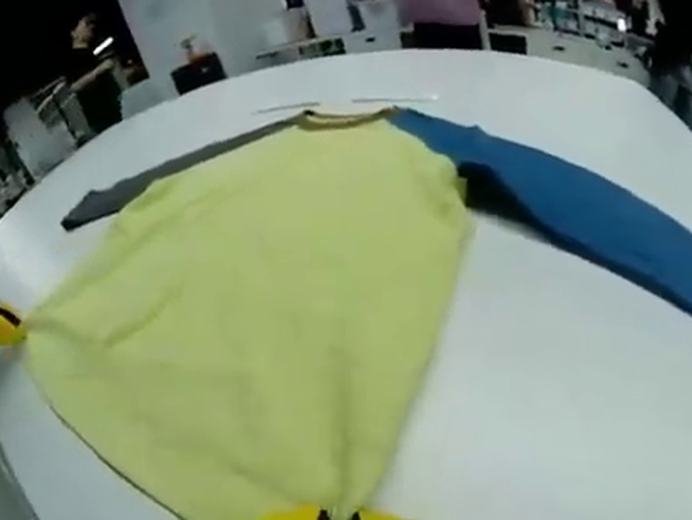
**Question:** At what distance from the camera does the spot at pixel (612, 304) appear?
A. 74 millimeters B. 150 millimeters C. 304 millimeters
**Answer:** B

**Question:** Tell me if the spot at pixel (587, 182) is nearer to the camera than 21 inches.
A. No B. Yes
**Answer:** B

